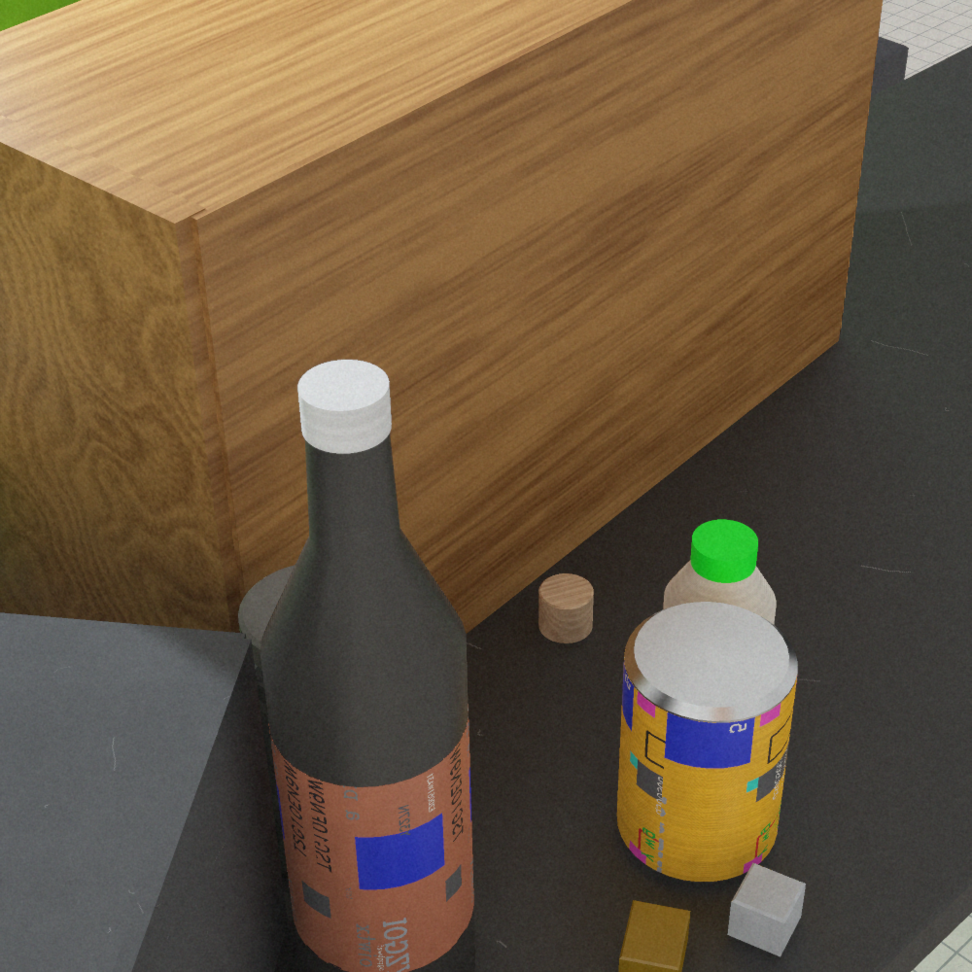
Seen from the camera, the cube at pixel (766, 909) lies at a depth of 74.9 cm.
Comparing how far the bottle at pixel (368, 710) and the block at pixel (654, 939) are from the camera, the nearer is the bottle.
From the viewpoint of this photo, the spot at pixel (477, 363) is 83.4 cm away.
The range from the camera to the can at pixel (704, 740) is 73.2 cm.
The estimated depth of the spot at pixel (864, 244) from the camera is 124.3 cm.
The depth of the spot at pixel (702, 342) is 100.0 cm.
